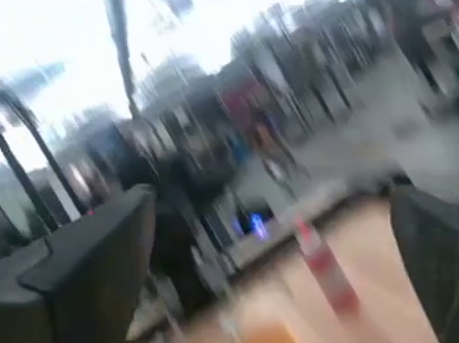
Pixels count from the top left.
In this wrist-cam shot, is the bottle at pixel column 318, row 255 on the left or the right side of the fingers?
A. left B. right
B.
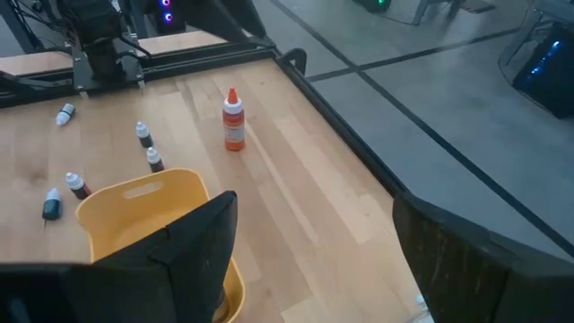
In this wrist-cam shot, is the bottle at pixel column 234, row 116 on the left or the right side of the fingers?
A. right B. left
B.
